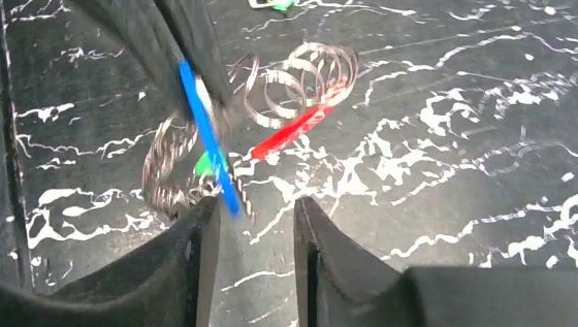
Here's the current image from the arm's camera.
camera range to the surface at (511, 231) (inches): 13.6
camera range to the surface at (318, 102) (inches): 13.8
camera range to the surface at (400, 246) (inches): 13.2
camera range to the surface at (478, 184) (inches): 13.7
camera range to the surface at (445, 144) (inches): 13.9
